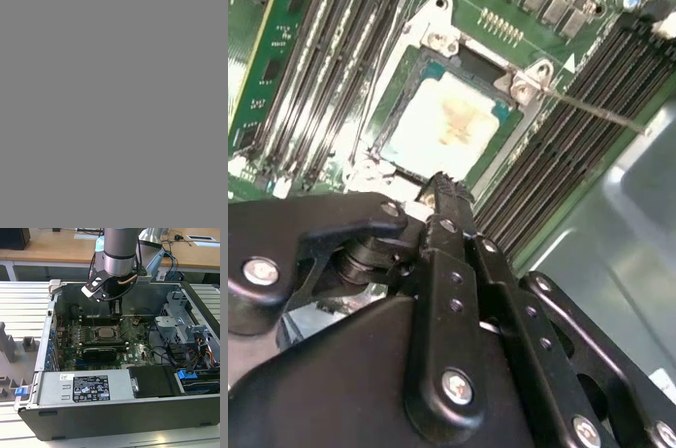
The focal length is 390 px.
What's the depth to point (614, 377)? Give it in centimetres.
Looks like 10.0 centimeters.

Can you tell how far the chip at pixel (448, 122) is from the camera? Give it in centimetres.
The depth is 18.4 centimeters.

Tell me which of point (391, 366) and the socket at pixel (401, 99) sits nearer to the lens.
Closer: point (391, 366)

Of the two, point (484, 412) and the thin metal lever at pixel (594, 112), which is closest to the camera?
Point (484, 412), I think.

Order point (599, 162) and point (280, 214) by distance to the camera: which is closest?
Closer: point (280, 214)

